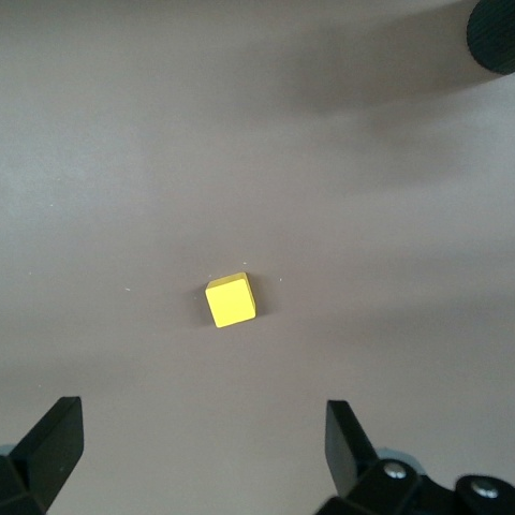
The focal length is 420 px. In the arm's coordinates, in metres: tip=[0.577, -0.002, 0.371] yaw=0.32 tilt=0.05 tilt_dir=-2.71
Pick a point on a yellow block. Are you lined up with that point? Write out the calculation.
Yellow block: at (229, 294)
Spot straight below the gripper: (237, 270)
Error right in the picture ≈ -0.009 m
Error up in the picture ≈ -0.020 m
Picture right, in the arm's axes = (cos(yaw), sin(yaw)) = (cos(0.32), sin(0.32)) = (0.949, 0.315)
Picture up, in the arm's axes = (-sin(yaw), cos(yaw)) = (-0.315, 0.949)
Move = error right · picture right + error up · picture up = -0.009 · (0.949, 0.315) + (-0.020) · (-0.315, 0.949) = (-0.002, -0.022) m
Goal = tip + move = (0.577, -0.002) + (-0.002, -0.022) = (0.575, -0.024) m
Length of the move = √((-0.002)² + (-0.022)²) = 0.022 m
Lined up (within 0.02 m)? 0.022 ≥ 0.02, so no
